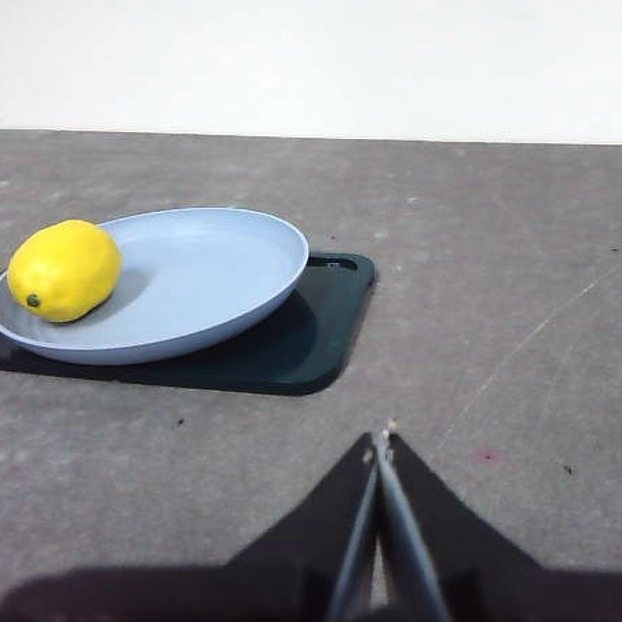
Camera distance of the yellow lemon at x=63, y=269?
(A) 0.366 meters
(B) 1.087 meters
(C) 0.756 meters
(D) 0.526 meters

(A)

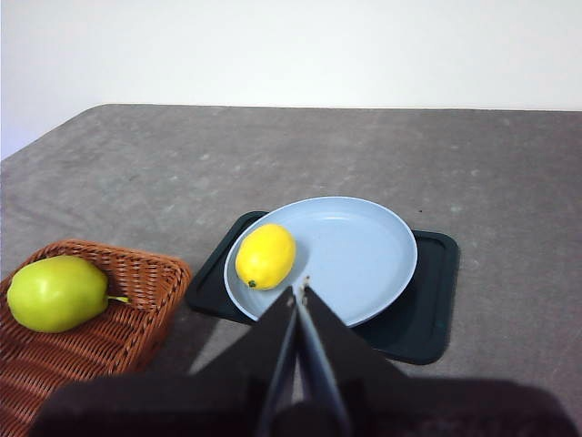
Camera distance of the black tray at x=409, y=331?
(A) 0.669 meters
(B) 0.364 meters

(B)

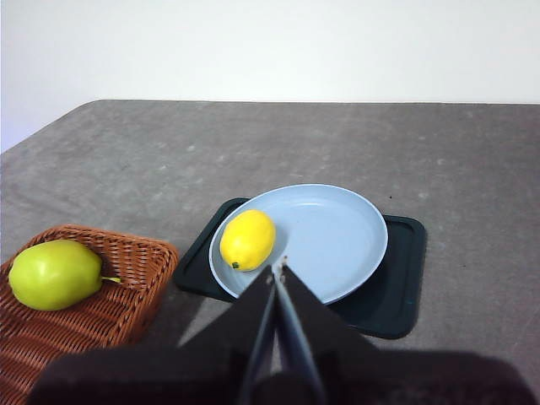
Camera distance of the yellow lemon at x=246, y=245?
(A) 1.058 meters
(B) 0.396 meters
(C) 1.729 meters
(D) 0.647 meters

(B)

